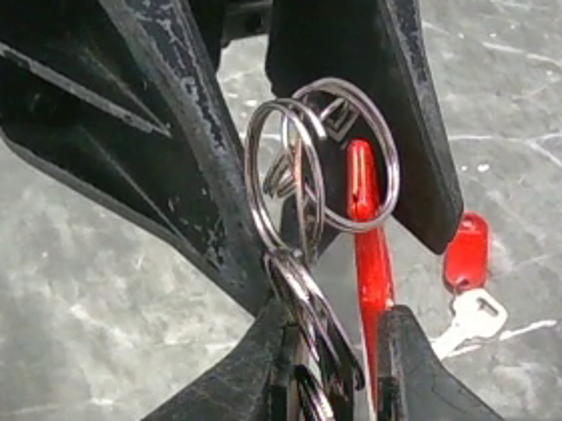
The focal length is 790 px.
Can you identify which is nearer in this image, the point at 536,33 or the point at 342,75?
the point at 342,75

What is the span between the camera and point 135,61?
158mm

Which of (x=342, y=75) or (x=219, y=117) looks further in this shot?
(x=342, y=75)

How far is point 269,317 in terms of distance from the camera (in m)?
0.13

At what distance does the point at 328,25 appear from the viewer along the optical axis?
18.5 centimetres

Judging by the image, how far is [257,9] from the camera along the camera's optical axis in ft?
0.69

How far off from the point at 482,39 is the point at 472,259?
0.561 ft

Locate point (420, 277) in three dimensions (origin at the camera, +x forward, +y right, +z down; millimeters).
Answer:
(402, 72, 35)

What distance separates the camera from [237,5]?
8.14 inches

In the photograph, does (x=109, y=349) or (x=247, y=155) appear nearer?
(x=247, y=155)

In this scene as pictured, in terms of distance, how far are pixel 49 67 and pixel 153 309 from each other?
251mm

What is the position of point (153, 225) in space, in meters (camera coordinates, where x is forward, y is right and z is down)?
(0.168, -0.026, 0.003)

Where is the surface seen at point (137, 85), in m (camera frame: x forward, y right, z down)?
(0.161, -0.028, -0.025)

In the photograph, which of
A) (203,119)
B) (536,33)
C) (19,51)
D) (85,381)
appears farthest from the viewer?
(536,33)

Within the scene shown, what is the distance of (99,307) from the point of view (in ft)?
1.35

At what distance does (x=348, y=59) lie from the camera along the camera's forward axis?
18.2cm

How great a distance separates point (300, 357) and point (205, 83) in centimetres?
5.5

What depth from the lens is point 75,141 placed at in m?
0.18

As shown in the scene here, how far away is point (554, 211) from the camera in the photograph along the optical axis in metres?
0.42

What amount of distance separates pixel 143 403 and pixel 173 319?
45 millimetres

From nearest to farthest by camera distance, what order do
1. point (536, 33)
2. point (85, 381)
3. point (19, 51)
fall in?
point (19, 51), point (85, 381), point (536, 33)

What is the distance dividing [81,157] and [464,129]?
316mm

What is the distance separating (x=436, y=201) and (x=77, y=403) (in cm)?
26.4
